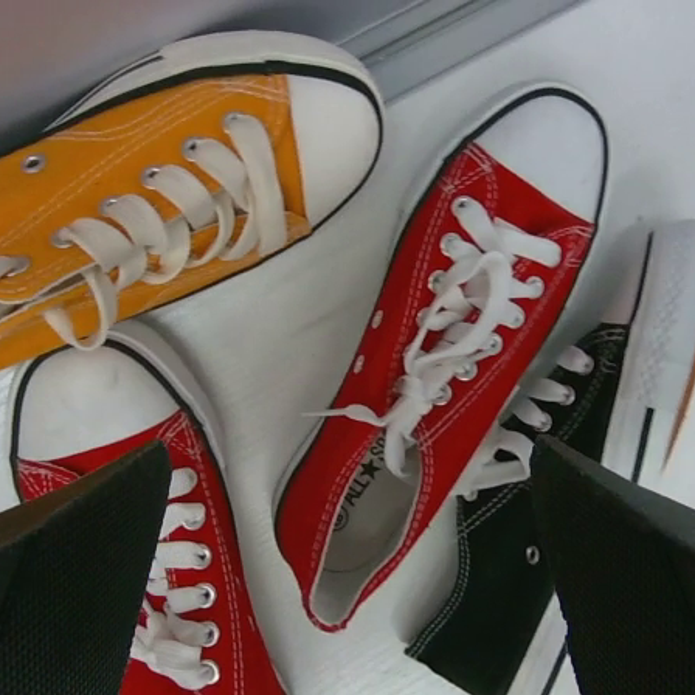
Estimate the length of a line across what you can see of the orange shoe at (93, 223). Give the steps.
Physical span ~ 6.7 cm
Edges: (46, 127), (137, 312)
Span in pixels = sqrt((137 - 46)**2 + (312 - 127)**2) = 206 px
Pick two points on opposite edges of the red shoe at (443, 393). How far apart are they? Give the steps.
Physical span ~ 24.0 cm
Edges: (335, 630), (580, 96)
Span in pixels = sqrt((580 - 335)**2 + (630 - 96)**2) = 588 px
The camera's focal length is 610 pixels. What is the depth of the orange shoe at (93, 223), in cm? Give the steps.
Distance from the camera = focal length * physical span / span in pixels = 610 * 6.7 / 206 = 19.8 cm
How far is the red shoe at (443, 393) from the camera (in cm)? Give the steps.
Distance from the camera = focal length * physical span / span in pixels = 610 * 24.0 / 588 = 24.9 cm
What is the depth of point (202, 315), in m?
0.28
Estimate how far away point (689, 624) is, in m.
0.08
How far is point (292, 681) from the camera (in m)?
0.32
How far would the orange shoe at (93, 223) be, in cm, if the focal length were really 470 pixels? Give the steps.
Distance from the camera = focal length * physical span / span in pixels = 470 * 6.7 / 206 = 15.3 cm
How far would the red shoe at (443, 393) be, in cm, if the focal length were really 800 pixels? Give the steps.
Distance from the camera = focal length * physical span / span in pixels = 800 * 24.0 / 588 = 32.7 cm
